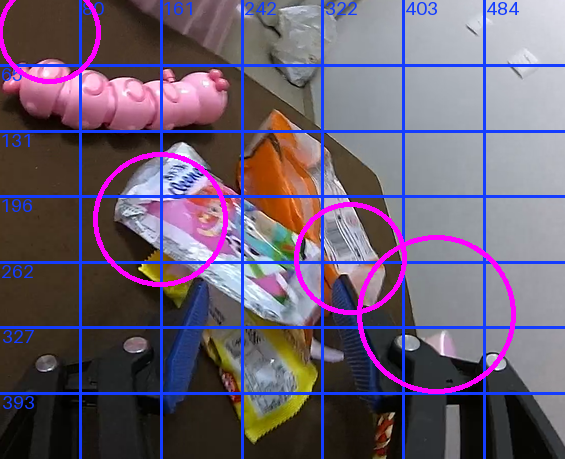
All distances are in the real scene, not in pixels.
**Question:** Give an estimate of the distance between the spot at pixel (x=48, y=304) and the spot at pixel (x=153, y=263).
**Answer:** 5.3 cm

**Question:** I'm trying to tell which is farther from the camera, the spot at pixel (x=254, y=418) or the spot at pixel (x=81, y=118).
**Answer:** The spot at pixel (x=254, y=418)

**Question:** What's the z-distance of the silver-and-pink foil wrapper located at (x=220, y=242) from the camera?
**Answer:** 12.9 cm

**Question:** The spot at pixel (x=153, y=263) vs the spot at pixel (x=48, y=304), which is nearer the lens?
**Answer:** The spot at pixel (x=48, y=304)

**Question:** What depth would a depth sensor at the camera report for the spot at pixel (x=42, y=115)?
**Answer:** 11.1 cm

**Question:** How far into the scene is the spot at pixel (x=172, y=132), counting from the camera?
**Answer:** 18.5 cm

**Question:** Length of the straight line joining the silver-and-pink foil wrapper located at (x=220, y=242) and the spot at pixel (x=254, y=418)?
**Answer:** 9.9 cm

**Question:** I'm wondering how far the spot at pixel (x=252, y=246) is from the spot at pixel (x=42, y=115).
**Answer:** 12.4 cm

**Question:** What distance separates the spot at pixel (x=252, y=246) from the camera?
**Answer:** 13.5 cm

